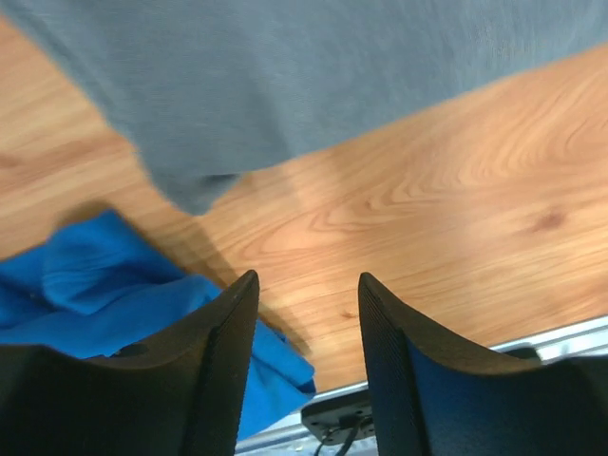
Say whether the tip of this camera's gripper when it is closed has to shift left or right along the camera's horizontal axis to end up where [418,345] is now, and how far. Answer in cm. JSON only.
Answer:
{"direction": "right", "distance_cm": 2.4}

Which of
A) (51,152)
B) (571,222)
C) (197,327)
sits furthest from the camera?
(571,222)

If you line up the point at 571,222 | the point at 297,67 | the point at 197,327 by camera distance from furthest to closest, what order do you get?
the point at 571,222
the point at 297,67
the point at 197,327

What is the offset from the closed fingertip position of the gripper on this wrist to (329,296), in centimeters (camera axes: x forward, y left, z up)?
(8.1, -1.3, -2.0)

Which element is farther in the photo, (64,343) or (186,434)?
(64,343)

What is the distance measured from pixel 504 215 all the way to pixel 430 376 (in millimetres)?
166

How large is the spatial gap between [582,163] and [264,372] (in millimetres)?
207

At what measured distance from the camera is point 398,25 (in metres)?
0.12

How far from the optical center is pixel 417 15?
0.390 ft

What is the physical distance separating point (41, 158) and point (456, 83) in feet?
0.56

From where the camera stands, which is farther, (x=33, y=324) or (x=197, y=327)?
(x=33, y=324)

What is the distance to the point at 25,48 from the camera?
0.428 ft

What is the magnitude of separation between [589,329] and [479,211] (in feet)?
0.56

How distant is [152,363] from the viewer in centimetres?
6.1

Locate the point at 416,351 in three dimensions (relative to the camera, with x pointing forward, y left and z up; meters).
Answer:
(0.075, -0.021, -0.024)

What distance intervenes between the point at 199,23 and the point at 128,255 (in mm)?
111

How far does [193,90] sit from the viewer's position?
0.13 m

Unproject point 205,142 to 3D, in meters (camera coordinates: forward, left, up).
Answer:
(0.142, 0.040, 0.034)

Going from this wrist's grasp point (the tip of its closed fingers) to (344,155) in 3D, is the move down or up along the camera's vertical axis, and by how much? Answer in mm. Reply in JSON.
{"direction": "up", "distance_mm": 55}

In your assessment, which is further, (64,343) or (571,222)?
(571,222)

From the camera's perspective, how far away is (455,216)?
0.645 ft

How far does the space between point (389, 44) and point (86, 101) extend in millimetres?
116

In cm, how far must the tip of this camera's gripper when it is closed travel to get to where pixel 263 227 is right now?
5.3

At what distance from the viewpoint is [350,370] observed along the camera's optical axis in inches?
11.36

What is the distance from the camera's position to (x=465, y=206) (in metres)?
0.19

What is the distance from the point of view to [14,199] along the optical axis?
16.8 cm

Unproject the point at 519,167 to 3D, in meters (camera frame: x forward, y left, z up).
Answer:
(0.180, -0.102, 0.031)
